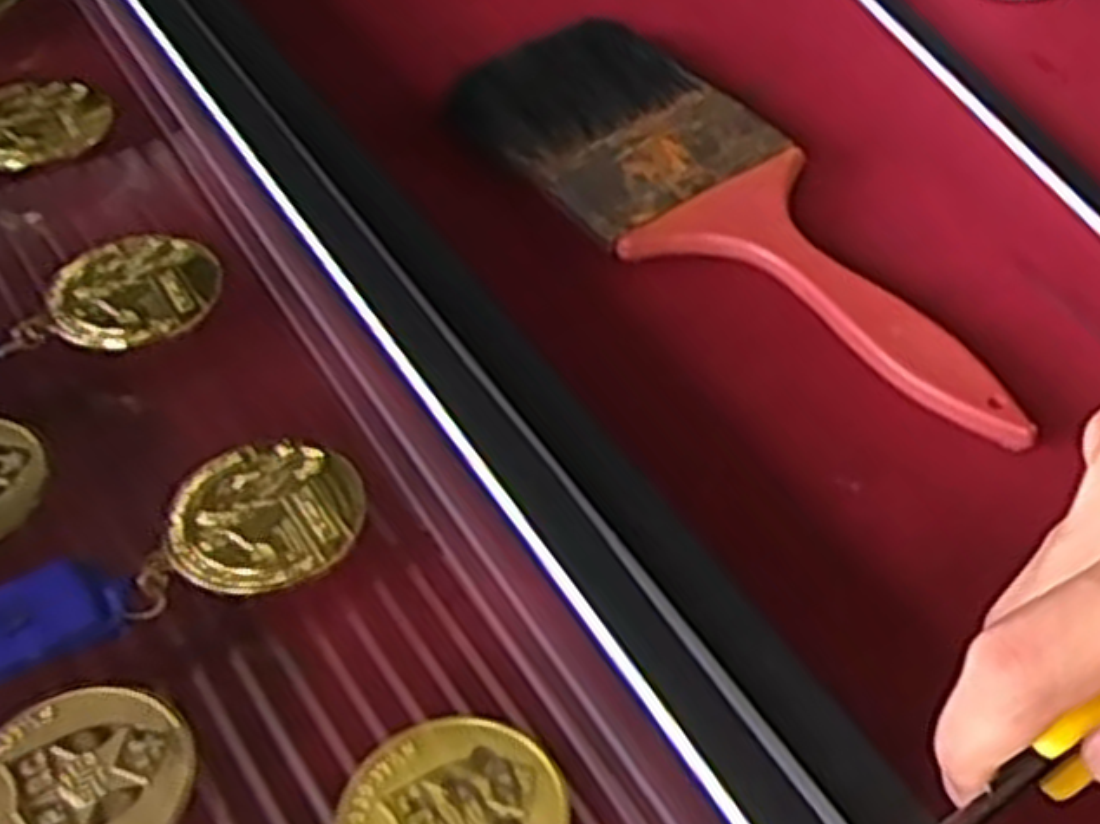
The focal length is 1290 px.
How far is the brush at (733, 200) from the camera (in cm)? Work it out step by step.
Edges: (506, 51), (1034, 445)
True size parallel to the image plane ~ 23.2 cm
Size in the image = sqrt((1034 - 506)**2 + (445 - 51)**2) = 659 px
Distance from the camera = focal length * true size / size in the image = 1290 * 23.2 / 659 = 45.4 cm
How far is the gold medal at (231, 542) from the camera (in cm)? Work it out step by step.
Edges: (131, 580), (364, 528)
True size parallel to the image plane ~ 6.2 cm
Size in the image = sqrt((364 - 131)**2 + (580 - 528)**2) = 239 px
Distance from the camera = focal length * true size / size in the image = 1290 * 6.2 / 239 = 33.5 cm
